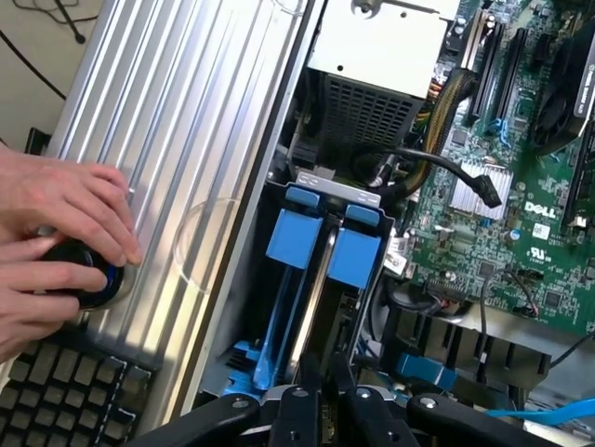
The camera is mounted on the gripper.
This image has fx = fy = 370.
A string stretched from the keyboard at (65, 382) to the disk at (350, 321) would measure 279 millimeters.
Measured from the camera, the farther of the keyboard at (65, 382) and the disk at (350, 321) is the keyboard.
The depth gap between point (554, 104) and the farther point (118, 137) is 92 millimeters.
